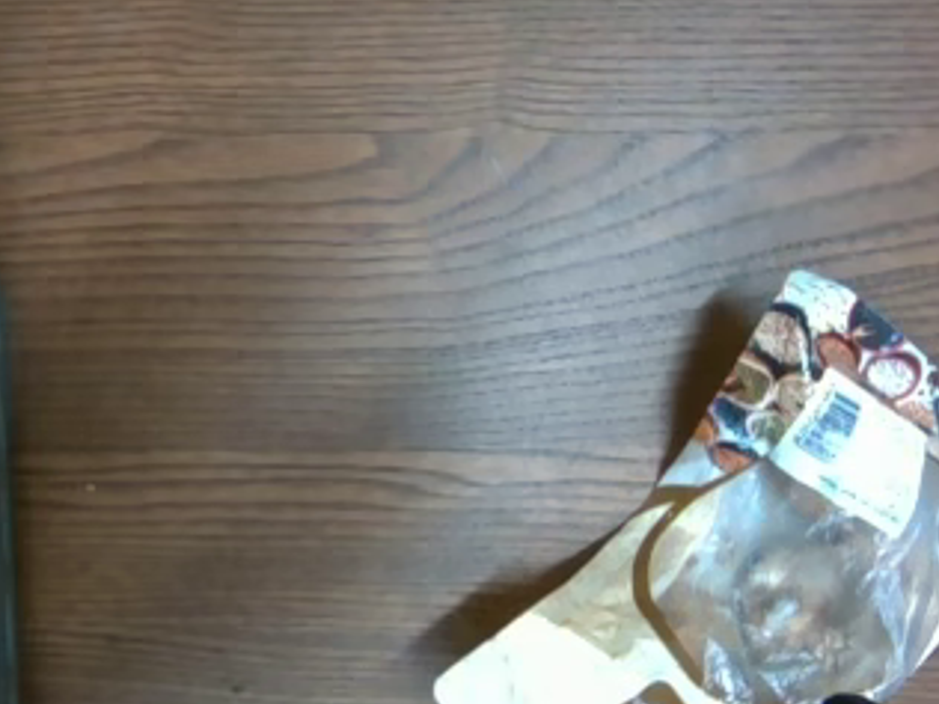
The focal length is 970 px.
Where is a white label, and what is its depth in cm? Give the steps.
Pixel: (851, 450)
Opposite edges: (800, 414), (917, 491)
Size in the image = √((917 − 800)² + (491 − 414)²) = 140 px
Actual size ≈ 4.8 cm
Depth = focal length × actual size ÷ size in the image = 970 × 4.8 ÷ 140 = 33.3 cm
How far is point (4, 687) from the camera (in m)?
0.34
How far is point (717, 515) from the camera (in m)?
0.35
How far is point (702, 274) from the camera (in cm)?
36.8
